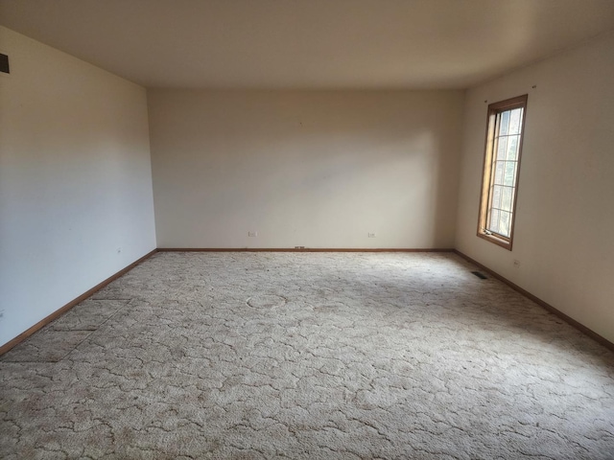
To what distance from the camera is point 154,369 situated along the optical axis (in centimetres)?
268

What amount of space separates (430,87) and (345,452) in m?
5.19

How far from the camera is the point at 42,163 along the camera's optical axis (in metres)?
3.36

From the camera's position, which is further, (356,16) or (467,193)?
(467,193)

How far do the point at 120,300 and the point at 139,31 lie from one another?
2706 millimetres

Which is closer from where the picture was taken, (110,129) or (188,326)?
(188,326)

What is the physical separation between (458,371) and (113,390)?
7.97 feet

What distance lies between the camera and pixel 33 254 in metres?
3.23

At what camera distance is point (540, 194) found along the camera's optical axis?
3.89m

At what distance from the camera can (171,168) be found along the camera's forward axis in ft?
19.5

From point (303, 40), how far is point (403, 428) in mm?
3123

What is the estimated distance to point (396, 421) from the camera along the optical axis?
2.16m

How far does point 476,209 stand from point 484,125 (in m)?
1.21

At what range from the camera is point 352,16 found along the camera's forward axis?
2.66 metres

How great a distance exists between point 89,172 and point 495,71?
4.95 meters

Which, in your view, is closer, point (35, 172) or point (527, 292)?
point (35, 172)

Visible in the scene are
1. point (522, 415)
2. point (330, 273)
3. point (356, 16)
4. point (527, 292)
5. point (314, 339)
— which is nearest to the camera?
point (522, 415)

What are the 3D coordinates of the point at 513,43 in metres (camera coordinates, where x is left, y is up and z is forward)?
(-1.89, 1.71, 3.32)

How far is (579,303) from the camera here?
333 cm

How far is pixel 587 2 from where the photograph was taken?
240cm

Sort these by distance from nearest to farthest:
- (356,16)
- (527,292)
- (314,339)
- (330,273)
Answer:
(356,16) < (314,339) < (527,292) < (330,273)

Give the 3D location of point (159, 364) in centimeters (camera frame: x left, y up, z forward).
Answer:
(111, -102, 275)

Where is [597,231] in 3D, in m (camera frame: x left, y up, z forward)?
(-2.50, -0.01, 3.13)
